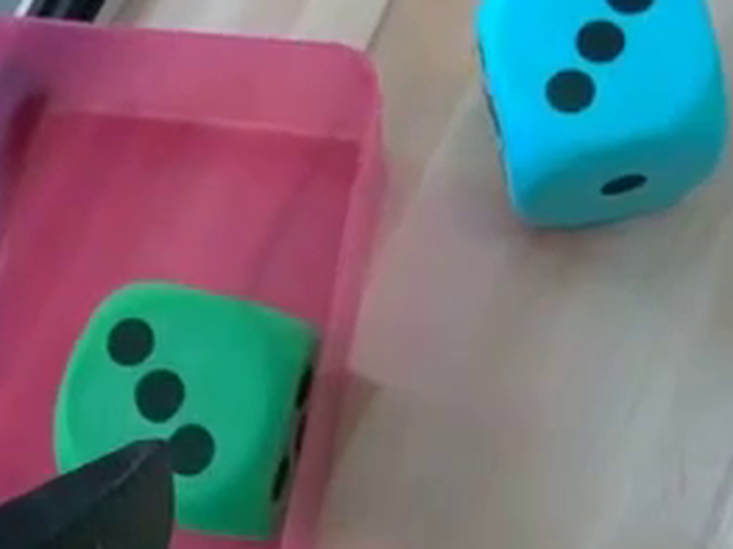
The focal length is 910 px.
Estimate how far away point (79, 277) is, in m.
0.41
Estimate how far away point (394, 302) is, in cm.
38.6
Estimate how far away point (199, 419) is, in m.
0.30
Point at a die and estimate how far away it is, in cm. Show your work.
Position in the image: (597, 37)
Edge pixels: (492, 107), (720, 56)
Size in pixels = sqrt((720 - 492)^2 + (107 - 56)^2) = 234 px
True size: about 8.0 cm
Depth = focal length * true size / size in pixels = 910 * 8.0 / 234 = 31.1 cm
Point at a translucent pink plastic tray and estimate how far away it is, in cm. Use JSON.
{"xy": [132, 154], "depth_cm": 41.7}
